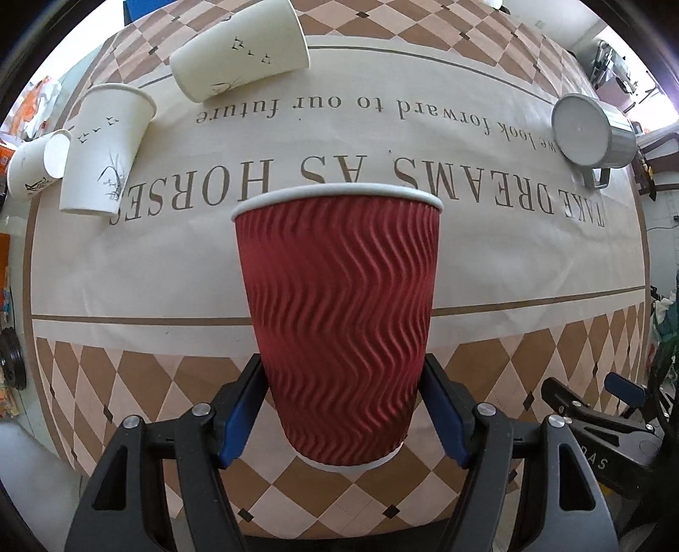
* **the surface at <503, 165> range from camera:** 6 inches
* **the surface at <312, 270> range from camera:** 3 inches
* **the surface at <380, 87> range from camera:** 6 inches
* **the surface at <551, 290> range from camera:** 7 inches
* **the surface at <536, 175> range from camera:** 7 inches
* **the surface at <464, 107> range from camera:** 6 inches
